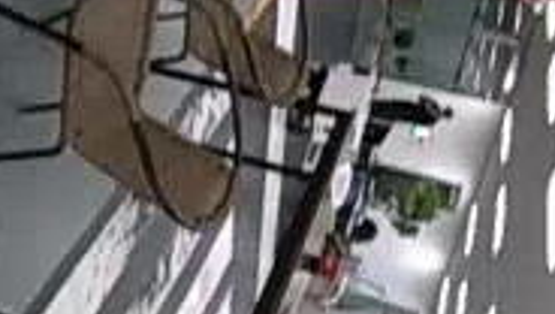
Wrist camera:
Would the spot at pixel column 438, row 194 be farther from the viewpoint than the spot at pixel column 34, row 122?
Answer:
yes
Tell me the distance from the camera to the spot at pixel column 459, row 252. Roughly is fine.
Answer:
about 10.2 metres
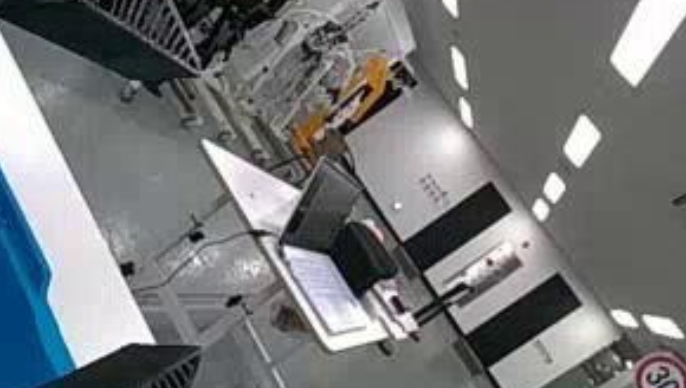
Would the spot at pixel column 559, row 263 be farther from the viewpoint than the spot at pixel column 138, row 221?
Answer:
yes
Tell me the distance from the camera to the spot at pixel column 365, row 275. Roughly is fine.
Answer:
about 1.5 metres
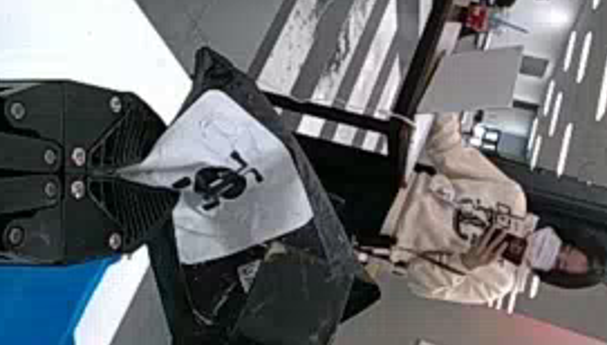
Would the spot at pixel column 323, row 131 be farther from the viewpoint than the spot at pixel column 397, row 21?
Answer:
no
Tell me the distance from the camera to the spot at pixel column 442, row 126. Roughly is fine.
Answer:
about 1.7 metres
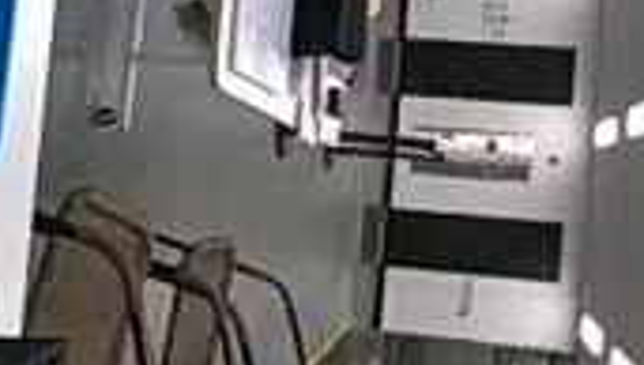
Would the spot at pixel column 344, row 348 be farther from the viewpoint than the spot at pixel column 246, row 77?
Answer:
yes
Tell me the distance from the camera to the spot at pixel column 126, row 28. Roughly is fine.
Answer:
about 2.5 metres
